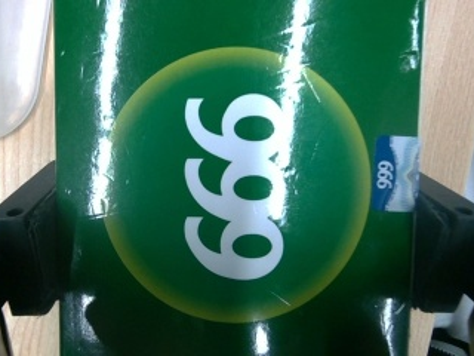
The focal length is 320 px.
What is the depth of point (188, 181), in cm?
7.0
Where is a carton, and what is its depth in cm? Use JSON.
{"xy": [234, 89], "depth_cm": 6.9}
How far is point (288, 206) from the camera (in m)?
0.070
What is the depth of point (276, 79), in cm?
6.9
